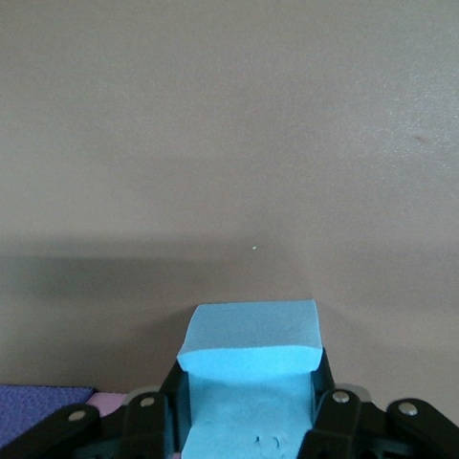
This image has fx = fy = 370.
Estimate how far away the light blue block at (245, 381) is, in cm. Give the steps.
Actual size ≈ 4.2 cm
Opposite edges: (190, 383), (310, 379)
Apparent size = √((310 − 190)² + (383 − 379)²) = 120 px
Depth = focal length × actual size / apparent size = 370 × 4.2 / 120 = 12.9 cm
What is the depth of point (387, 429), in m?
0.106
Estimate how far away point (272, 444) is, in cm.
12.8
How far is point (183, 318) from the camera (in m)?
0.193
